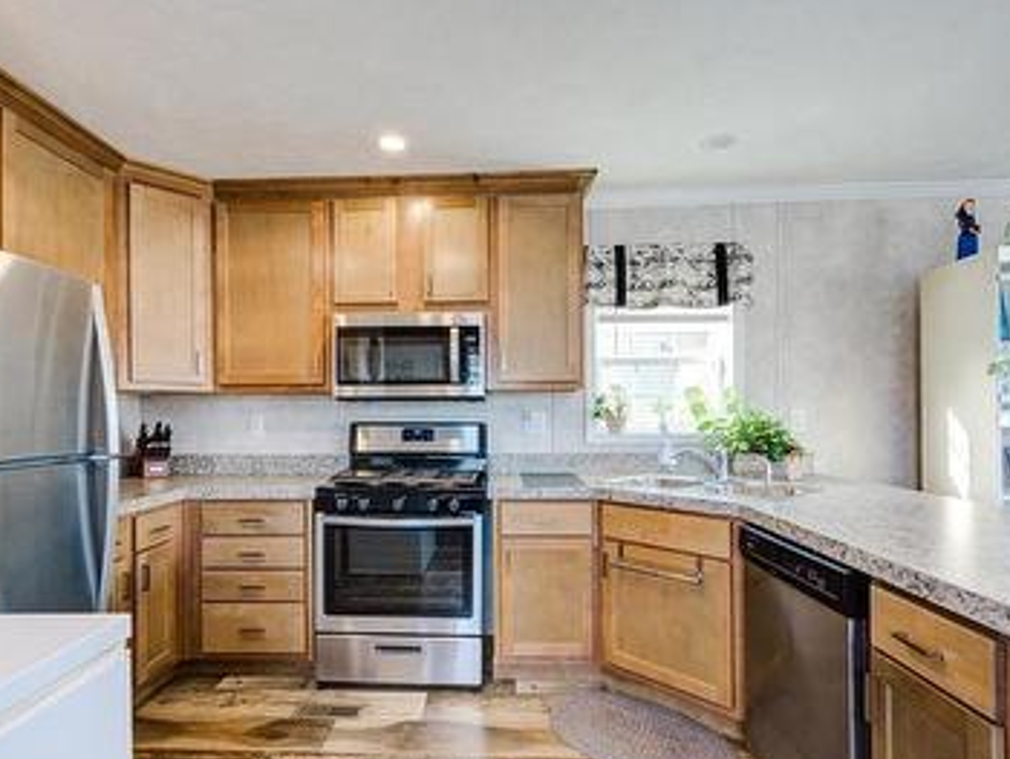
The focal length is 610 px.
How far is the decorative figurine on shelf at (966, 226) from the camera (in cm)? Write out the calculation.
Opposite edges: (967, 199), (967, 259)
Actual size ≈ 29.4 cm
Apparent size = 259 - 199 = 60 px
Depth = focal length * actual size / apparent size = 610 * 29.4 / 60 = 298.9 cm
